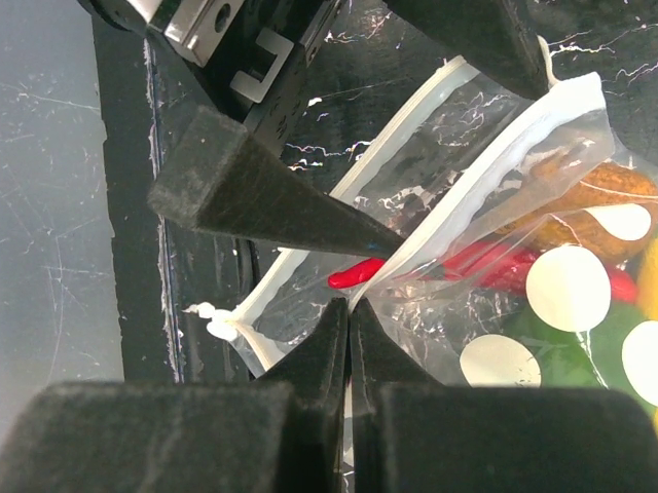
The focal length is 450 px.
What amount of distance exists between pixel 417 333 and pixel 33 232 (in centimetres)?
39.3

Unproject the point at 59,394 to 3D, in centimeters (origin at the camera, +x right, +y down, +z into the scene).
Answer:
(-2.1, 1.2, 3.5)

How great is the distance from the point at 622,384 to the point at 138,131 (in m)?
0.36

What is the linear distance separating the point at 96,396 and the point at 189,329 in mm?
335

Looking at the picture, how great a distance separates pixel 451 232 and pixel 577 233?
5.6cm

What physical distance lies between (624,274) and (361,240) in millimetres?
97

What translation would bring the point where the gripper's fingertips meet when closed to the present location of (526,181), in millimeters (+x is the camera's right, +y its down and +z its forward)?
(68, -42, 1)

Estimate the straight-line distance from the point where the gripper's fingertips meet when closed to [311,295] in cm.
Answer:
12.7

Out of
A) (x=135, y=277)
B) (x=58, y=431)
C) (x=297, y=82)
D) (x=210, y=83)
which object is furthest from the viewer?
(x=135, y=277)

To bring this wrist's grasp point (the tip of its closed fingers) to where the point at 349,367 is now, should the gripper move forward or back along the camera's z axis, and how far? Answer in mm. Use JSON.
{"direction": "back", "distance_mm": 50}

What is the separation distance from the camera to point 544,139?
144 millimetres

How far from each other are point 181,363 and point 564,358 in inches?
11.41

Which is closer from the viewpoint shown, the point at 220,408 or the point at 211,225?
the point at 220,408

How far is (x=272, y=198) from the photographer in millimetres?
105

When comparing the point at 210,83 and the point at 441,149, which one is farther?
the point at 441,149

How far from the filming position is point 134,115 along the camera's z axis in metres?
0.37

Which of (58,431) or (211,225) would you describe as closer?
(58,431)

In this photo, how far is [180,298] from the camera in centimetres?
35.6

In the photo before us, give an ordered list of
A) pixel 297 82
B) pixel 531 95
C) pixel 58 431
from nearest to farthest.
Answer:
pixel 58 431 < pixel 297 82 < pixel 531 95

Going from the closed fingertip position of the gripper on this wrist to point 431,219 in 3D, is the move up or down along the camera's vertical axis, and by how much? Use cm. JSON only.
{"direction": "up", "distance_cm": 2.7}

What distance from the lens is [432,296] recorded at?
0.16 m

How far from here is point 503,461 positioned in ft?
0.10

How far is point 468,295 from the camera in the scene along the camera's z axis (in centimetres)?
16.3

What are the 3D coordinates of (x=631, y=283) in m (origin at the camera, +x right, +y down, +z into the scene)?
(0.108, 0.013, 0.152)

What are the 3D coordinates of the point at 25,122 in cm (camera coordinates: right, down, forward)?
(-27.5, -11.2, 41.9)

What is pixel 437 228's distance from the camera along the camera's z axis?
12.7 cm

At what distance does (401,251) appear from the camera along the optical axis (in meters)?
0.13
